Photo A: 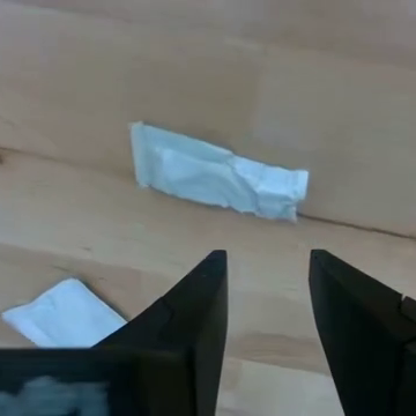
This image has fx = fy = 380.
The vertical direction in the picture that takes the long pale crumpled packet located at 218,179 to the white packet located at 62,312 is down.
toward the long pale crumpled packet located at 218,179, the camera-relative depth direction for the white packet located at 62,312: closer
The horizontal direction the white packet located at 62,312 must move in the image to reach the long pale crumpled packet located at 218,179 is right.
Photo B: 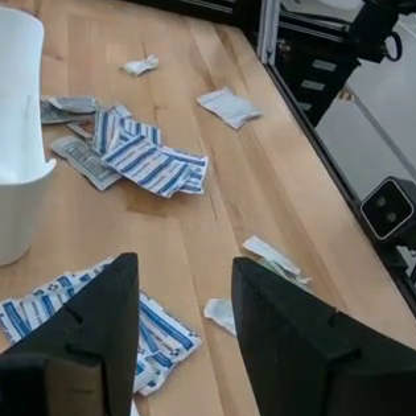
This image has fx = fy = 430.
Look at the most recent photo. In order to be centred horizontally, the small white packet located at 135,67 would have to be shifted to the right.
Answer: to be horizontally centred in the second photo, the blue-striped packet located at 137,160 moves right.
